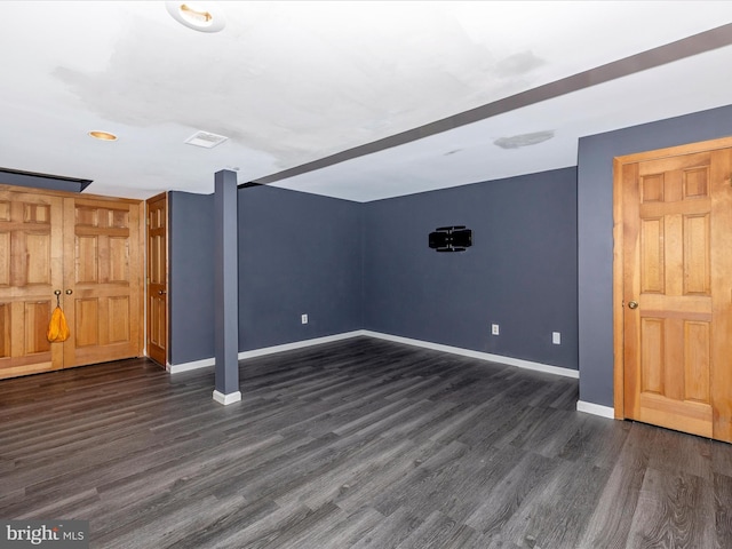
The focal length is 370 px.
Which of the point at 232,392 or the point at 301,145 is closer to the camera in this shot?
the point at 301,145

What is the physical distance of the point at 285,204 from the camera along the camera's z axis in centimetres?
551

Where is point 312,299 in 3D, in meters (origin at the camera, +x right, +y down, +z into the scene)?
(-0.84, 0.39, 5.84)

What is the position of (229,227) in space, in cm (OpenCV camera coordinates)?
(-132, -46, 356)

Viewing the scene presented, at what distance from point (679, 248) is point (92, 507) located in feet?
13.7

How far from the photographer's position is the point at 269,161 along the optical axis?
334cm

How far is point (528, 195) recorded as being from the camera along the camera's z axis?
14.8 feet

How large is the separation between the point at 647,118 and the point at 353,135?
2.18 meters

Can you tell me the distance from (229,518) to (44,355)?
4.01 metres

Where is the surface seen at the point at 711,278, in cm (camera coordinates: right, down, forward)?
(249, 3, 266)

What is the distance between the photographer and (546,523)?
1.86m

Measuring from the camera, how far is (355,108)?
2219mm

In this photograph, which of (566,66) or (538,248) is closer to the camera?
(566,66)

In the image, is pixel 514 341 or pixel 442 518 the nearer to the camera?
pixel 442 518

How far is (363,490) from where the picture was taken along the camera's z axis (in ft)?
7.06

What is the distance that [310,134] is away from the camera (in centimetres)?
266

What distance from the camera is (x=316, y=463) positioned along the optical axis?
95.7 inches

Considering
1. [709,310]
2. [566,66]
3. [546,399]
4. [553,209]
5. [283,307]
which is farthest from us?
[283,307]

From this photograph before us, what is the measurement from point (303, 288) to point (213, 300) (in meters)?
1.34

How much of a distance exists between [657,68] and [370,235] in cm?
468

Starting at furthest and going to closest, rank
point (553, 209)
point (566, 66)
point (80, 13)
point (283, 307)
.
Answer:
point (283, 307) → point (553, 209) → point (566, 66) → point (80, 13)

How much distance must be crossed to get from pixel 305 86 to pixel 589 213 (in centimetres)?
256

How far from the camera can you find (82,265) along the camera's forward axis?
15.3ft
